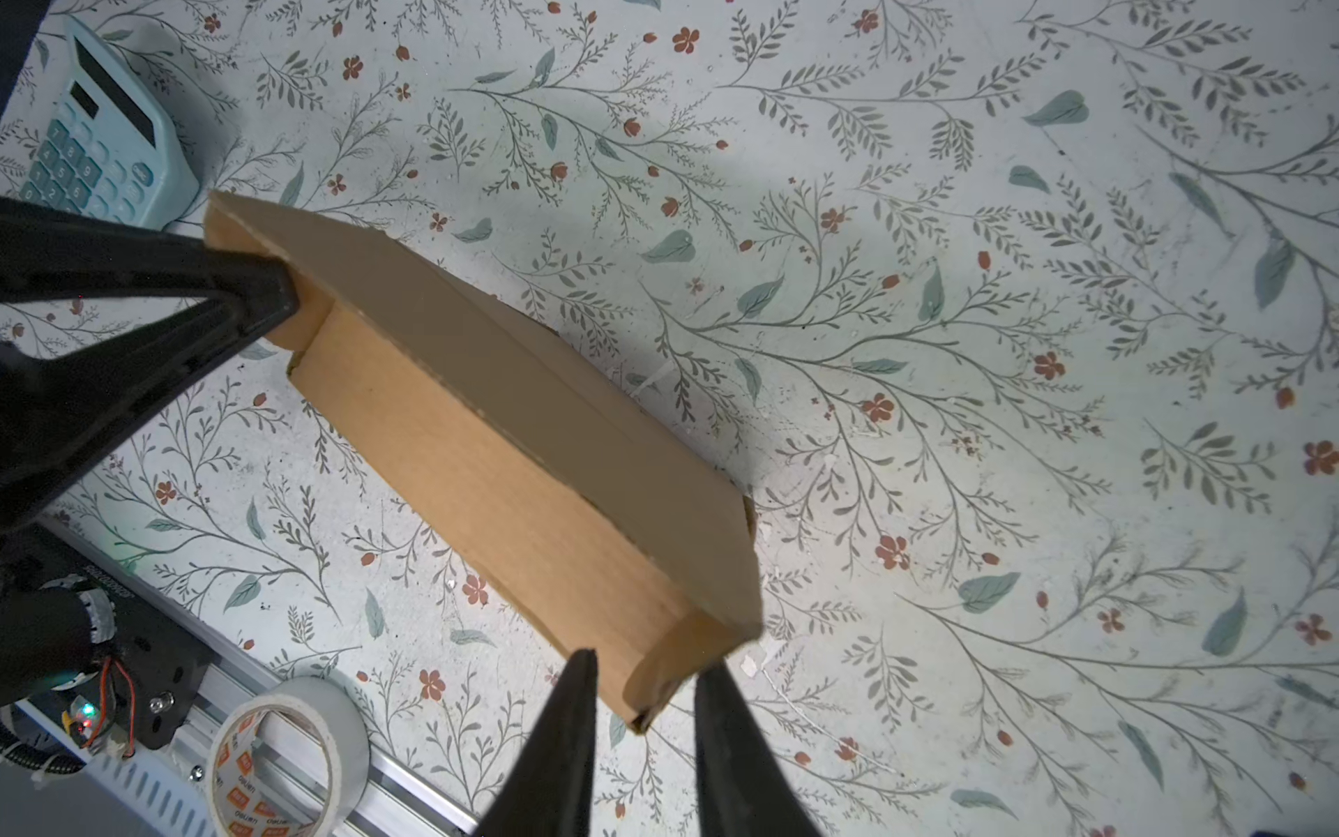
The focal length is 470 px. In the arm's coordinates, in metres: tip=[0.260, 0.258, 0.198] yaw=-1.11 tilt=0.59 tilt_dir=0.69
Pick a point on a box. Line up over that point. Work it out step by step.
Box: pixel (574, 550)
Where the gripper would land: (658, 660)
Offset right in the picture ≈ -0.027 m
Offset up in the picture ≈ 0.018 m
Picture right, in the arm's axes = (cos(yaw), sin(yaw)) = (cos(-1.11), sin(-1.11)) = (0.445, -0.896)
Picture up, in the arm's axes = (-sin(yaw), cos(yaw)) = (0.896, 0.445)
Move = offset right × picture right + offset up × picture up = -0.027 × (0.445, -0.896) + 0.018 × (0.896, 0.445) = (0.004, 0.032) m
Goal = tip + move = (0.260, 0.258) + (0.004, 0.032) = (0.264, 0.290) m
Distance to move = √(0.004² + 0.032²) = 0.032 m
Lined up before moving (within 0.02 m)? 0.032 ≥ 0.02, so no
